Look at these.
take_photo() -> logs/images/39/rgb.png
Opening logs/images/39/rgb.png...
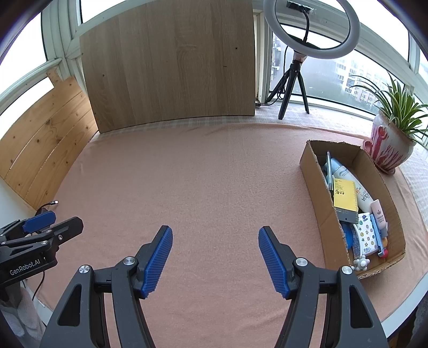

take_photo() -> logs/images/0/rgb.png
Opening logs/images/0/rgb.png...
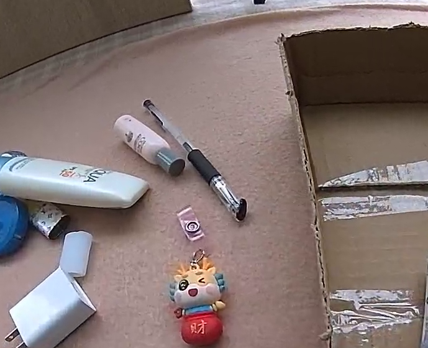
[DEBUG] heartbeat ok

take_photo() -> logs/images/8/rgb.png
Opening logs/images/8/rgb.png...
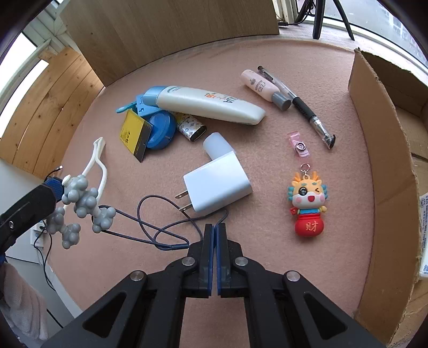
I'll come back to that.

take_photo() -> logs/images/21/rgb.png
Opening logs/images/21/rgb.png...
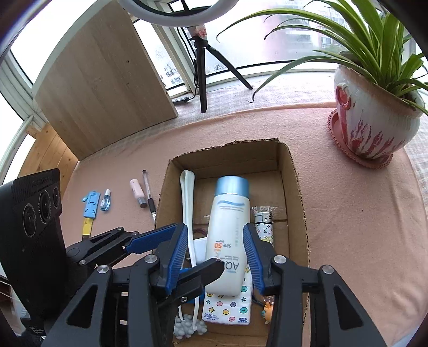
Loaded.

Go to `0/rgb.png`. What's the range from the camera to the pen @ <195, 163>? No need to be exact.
About 0.27 m.

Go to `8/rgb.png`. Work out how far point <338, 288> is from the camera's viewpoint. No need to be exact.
About 0.08 m.

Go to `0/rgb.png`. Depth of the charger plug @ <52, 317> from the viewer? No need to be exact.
About 0.20 m.

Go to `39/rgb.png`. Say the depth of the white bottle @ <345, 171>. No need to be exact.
About 0.25 m.

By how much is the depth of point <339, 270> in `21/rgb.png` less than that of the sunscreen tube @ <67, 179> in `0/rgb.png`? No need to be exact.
0.11 m.

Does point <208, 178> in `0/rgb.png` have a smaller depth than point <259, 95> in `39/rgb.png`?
Yes.

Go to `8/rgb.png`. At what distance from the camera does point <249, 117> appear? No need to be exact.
About 0.13 m.

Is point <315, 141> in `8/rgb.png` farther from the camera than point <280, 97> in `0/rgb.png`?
No.

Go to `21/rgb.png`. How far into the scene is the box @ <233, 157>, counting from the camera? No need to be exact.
About 0.23 m.

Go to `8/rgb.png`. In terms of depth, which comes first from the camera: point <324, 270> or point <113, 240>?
Point <324, 270>.

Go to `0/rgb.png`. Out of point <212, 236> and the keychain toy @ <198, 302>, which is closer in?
The keychain toy @ <198, 302>.

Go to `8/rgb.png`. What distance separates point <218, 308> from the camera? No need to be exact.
About 0.11 m.

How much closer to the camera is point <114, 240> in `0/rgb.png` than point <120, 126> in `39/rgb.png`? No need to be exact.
0.22 m.

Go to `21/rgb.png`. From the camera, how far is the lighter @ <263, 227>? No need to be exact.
About 0.20 m.

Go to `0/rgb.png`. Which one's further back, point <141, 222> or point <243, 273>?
Point <141, 222>.

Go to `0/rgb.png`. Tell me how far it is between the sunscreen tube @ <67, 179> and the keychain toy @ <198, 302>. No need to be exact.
About 0.13 m.

